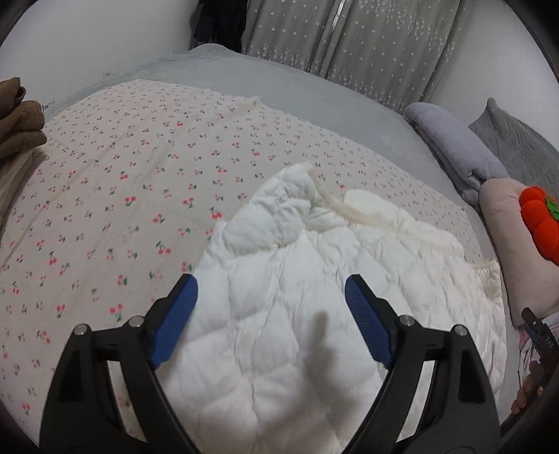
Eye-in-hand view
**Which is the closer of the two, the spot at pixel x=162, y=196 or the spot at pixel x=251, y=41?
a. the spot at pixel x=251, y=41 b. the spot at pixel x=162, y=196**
b.

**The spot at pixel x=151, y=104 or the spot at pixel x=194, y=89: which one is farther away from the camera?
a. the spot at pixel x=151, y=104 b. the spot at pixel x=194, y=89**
b.

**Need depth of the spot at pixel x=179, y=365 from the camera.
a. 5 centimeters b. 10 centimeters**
b.

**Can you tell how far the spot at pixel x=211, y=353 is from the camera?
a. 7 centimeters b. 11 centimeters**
b.

